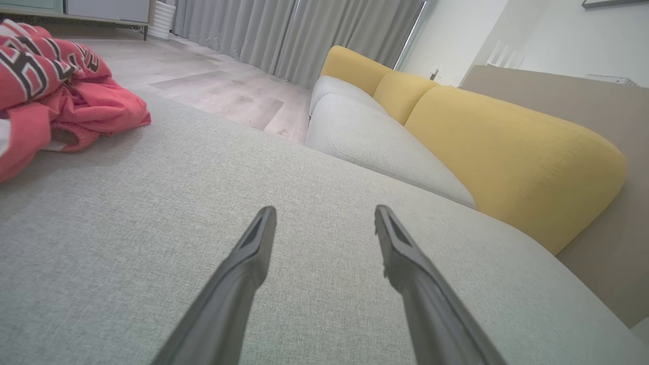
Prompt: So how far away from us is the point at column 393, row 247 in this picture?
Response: 0.08 m.

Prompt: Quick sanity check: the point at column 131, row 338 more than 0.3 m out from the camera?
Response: no

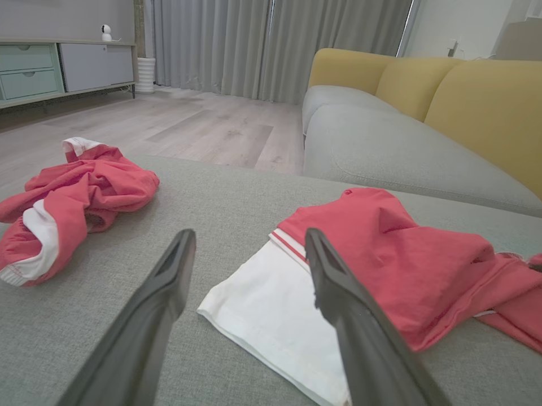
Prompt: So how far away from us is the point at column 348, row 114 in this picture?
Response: 1.23 m.

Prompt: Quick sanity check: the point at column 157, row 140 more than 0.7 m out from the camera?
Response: yes

